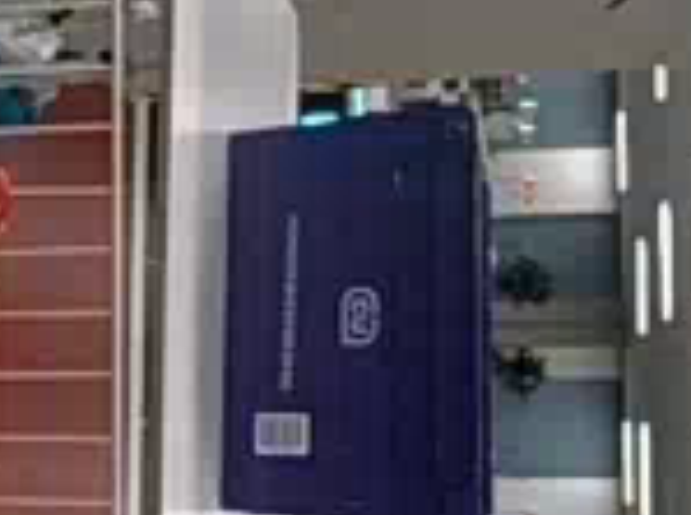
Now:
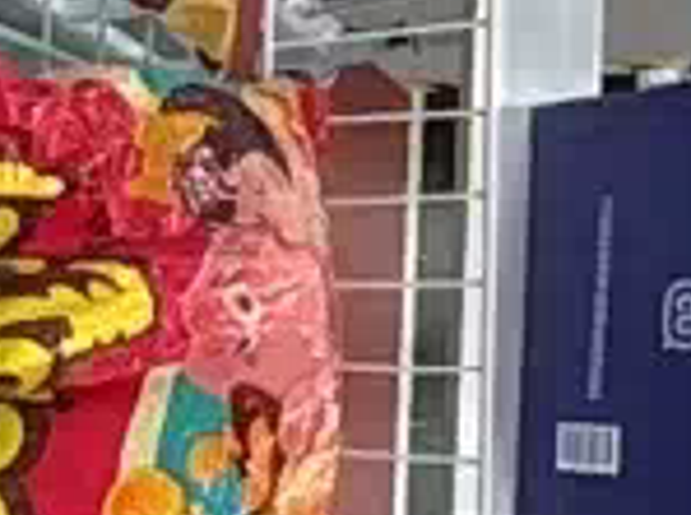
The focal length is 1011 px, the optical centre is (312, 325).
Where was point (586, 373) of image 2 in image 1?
[278, 368]
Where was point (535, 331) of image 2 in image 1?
[235, 333]
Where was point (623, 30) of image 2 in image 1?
[328, 55]
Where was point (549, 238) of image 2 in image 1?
[246, 251]
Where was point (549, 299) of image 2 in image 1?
[247, 304]
